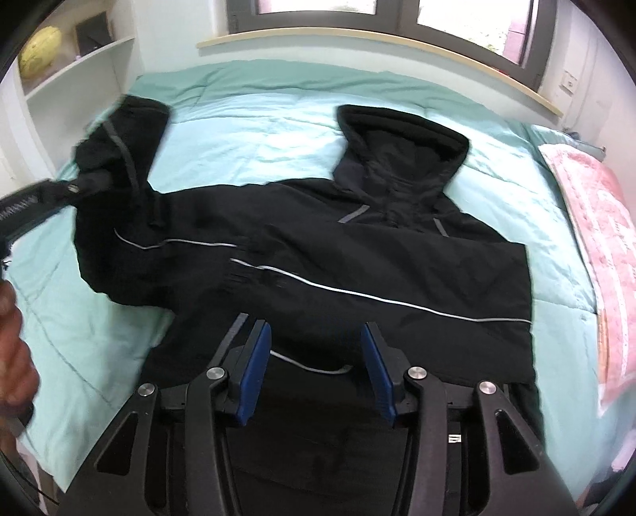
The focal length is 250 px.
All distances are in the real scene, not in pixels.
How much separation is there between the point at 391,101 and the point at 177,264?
68.0cm

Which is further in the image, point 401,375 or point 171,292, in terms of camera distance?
point 171,292

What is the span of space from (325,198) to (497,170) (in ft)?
1.56

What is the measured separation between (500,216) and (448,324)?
0.967 feet

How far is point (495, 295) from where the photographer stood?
0.937 ft

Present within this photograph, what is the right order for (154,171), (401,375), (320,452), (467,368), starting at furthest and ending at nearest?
(154,171) → (467,368) → (320,452) → (401,375)

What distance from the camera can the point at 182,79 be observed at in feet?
1.96

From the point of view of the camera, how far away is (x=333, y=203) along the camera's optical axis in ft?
1.18

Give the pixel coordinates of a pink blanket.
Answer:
(592, 222)

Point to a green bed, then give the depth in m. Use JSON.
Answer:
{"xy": [254, 119], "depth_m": 0.508}

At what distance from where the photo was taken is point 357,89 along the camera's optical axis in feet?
1.89

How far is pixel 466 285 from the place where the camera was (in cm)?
29.6

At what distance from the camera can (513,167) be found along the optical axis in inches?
18.50

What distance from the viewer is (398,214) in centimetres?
35.2

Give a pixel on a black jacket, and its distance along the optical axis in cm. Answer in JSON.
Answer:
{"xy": [358, 254], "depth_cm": 31.4}

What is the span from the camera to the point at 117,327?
248 mm

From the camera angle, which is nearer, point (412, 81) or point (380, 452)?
point (380, 452)

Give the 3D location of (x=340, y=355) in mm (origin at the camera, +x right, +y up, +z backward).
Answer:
(25, -95, -243)

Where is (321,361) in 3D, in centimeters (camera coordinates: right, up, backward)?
(0.5, -10.3, -24.3)

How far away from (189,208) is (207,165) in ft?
0.47
